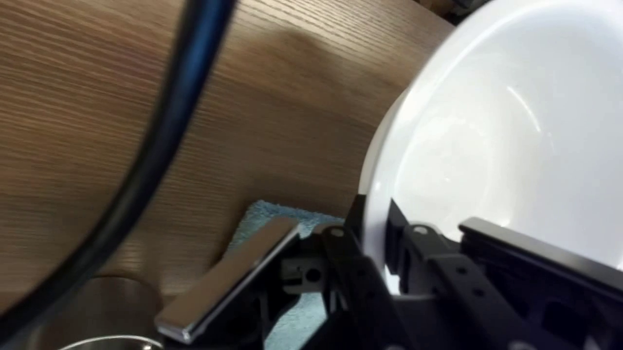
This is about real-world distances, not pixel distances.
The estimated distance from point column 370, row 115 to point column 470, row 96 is 109 mm.
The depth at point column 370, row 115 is 303 mm.
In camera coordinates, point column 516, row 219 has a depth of 234 mm.
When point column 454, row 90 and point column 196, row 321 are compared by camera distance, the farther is point column 454, row 90.
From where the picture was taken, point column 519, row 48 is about 179 mm away.
